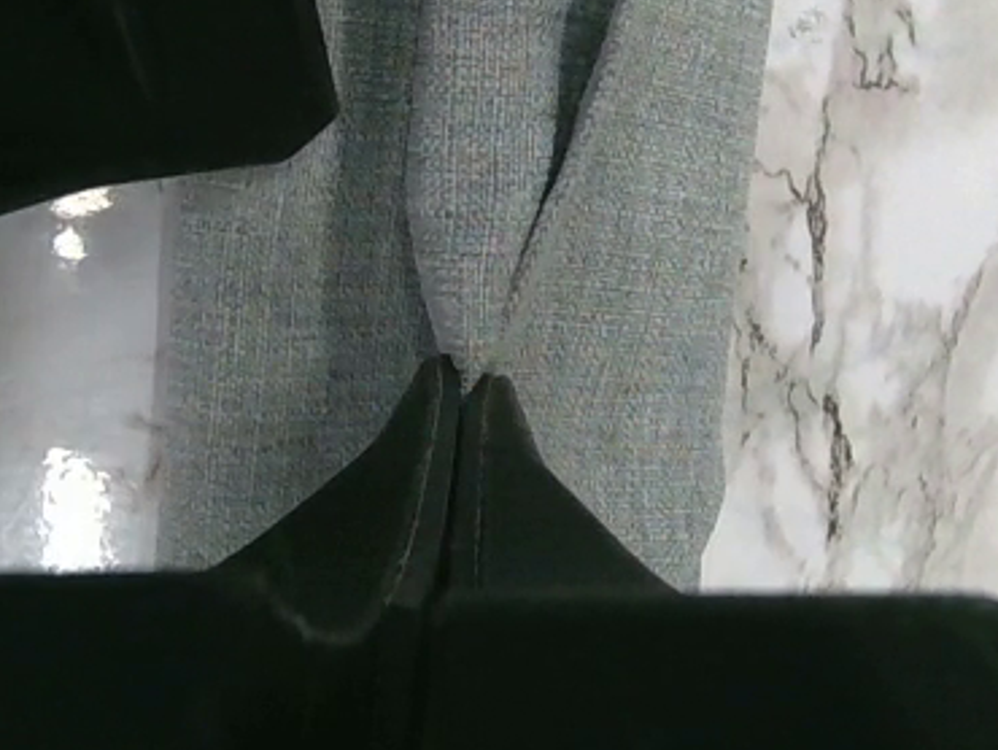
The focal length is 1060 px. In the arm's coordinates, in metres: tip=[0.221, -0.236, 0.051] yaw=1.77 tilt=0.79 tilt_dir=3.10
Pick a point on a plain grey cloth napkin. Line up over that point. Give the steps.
Plain grey cloth napkin: pixel (592, 66)
Spot straight below the gripper: (430, 350)
Offset right in the image ~ 0.017 m
Offset up in the image ~ 0.047 m
Image right, in the arm's axes = (cos(yaw), sin(yaw)) = (cos(1.77), sin(1.77)) = (-0.198, 0.980)
Image up, in the arm's axes = (-sin(yaw), cos(yaw)) = (-0.980, -0.198)
Move = offset right * image right + offset up * image up = 0.017 * (-0.198, 0.980) + 0.047 * (-0.980, -0.198) = (-0.049, 0.007) m
Goal = tip + move = (0.221, -0.236) + (-0.049, 0.007) = (0.172, -0.229) m
Distance to move = sqrt((-0.049)**2 + 0.007**2) = 0.049 m
Lined up before moving (within 0.02 m)? 0.049 >= 0.02, so no
